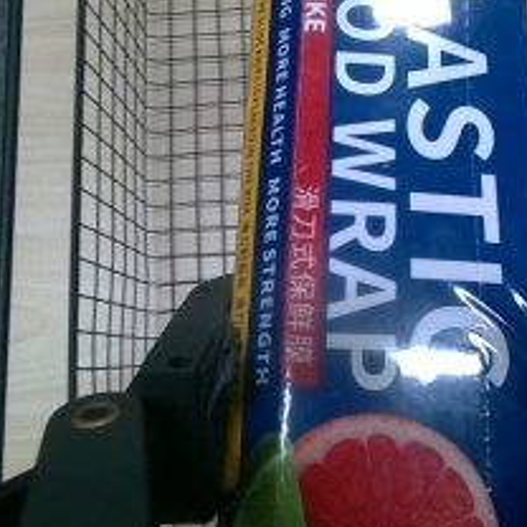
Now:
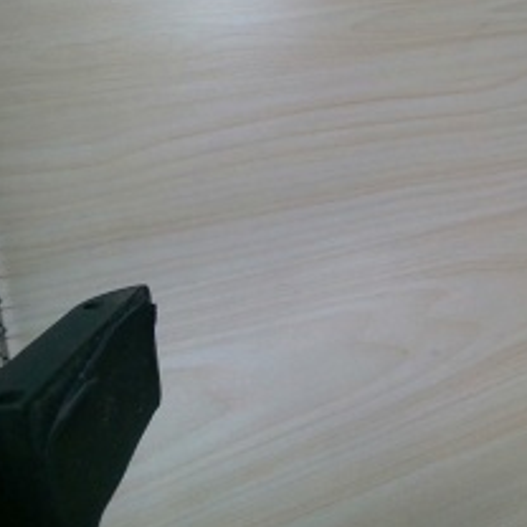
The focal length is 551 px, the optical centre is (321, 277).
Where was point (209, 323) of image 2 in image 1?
out of view
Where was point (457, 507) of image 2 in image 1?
out of view
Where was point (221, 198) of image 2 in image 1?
out of view
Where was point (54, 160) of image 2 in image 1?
hidden
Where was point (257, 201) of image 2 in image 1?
out of view
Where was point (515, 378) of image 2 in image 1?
out of view
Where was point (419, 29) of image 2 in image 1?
out of view
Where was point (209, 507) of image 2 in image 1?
out of view
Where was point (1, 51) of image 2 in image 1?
out of view
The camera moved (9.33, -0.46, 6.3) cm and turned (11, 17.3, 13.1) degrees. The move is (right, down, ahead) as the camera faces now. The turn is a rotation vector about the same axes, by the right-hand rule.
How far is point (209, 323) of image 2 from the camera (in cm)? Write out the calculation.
Same point in image 1: out of view, so can't triangulate
Depth by eye ≈ 23.0 cm
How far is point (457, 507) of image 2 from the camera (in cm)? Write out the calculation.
Same point in image 1: out of view, so can't triangulate
Depth by eye ≈ 22.5 cm
